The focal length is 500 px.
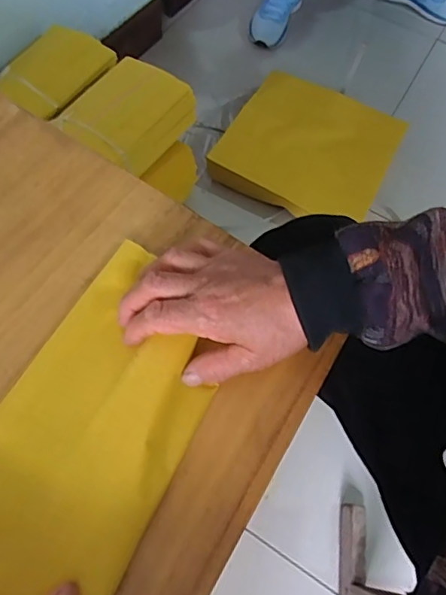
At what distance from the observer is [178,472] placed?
35.3cm

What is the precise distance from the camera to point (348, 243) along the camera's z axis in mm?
335

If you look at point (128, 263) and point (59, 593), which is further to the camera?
point (128, 263)

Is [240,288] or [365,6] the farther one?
[365,6]

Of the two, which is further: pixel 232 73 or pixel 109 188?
pixel 232 73

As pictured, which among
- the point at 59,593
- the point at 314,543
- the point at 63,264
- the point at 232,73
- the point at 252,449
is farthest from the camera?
the point at 232,73

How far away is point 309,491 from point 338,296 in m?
0.551

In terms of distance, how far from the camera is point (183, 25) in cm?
111.1

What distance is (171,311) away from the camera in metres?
0.343

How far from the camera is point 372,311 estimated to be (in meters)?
0.320

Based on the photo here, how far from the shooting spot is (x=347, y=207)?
3.314ft

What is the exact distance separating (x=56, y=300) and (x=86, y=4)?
0.768m

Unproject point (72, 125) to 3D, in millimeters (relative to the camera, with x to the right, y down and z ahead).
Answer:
(-214, -245, 688)

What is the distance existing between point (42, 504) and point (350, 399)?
251mm

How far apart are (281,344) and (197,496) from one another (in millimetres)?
109

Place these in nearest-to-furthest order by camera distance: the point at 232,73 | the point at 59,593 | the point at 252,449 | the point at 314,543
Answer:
the point at 59,593
the point at 252,449
the point at 314,543
the point at 232,73

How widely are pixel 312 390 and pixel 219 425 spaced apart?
7.1 centimetres

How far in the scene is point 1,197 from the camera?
1.389 ft

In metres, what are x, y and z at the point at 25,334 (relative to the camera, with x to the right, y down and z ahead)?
(-0.145, 0.024, 0.385)

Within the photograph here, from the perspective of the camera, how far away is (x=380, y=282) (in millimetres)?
313

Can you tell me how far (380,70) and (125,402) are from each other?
1.302 metres

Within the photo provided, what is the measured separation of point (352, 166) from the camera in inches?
38.67

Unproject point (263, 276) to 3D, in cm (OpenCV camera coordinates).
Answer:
(2.8, -1.6, 34.7)
